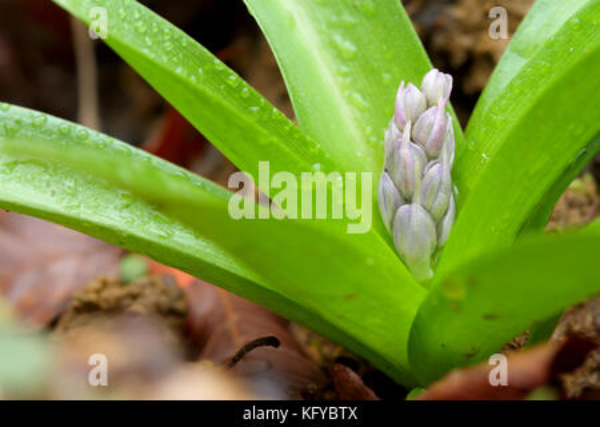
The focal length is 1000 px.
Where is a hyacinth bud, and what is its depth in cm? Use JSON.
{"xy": [420, 174], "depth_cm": 24.4}
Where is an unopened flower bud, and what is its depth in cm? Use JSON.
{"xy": [407, 164], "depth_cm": 24.3}
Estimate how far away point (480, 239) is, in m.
0.234
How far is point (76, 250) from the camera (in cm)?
36.6
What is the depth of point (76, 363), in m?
0.284
